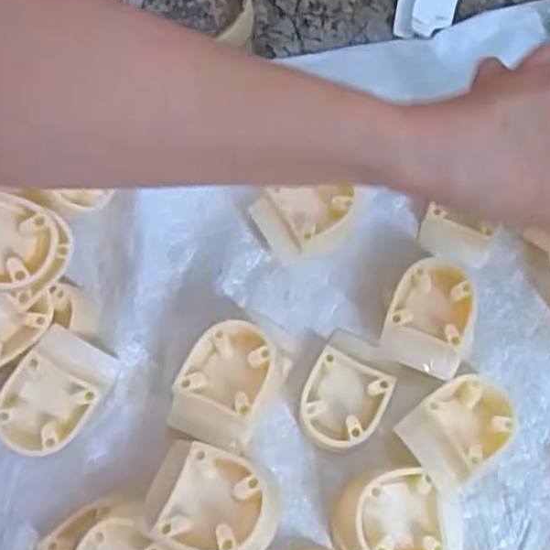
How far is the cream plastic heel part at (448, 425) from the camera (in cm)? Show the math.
Edge pixels: (422, 467), (504, 392)
Physical size ~ 6.1 cm
Size in the image = sqrt((504 - 422)**2 + (467 - 392)**2) = 111 px
Focal length ~ 680 px
Distance from the camera = focal length * physical size / size in the image = 680 * 6.1 / 111 = 37.4 cm
